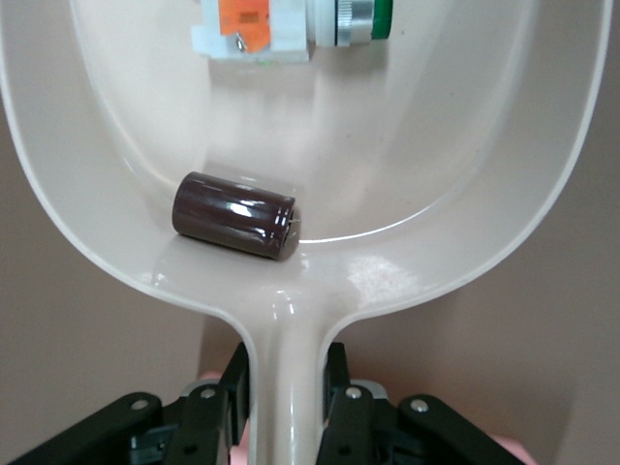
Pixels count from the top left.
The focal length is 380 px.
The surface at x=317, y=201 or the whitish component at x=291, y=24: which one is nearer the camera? the whitish component at x=291, y=24
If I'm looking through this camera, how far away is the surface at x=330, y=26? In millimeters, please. roughly 162 mm
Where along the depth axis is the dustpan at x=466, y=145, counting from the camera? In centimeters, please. roughly 17.6 cm
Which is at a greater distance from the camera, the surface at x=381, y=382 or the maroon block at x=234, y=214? the surface at x=381, y=382
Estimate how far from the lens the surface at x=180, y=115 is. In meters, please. roughly 0.183 m
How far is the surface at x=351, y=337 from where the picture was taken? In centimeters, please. roughly 33.4 cm
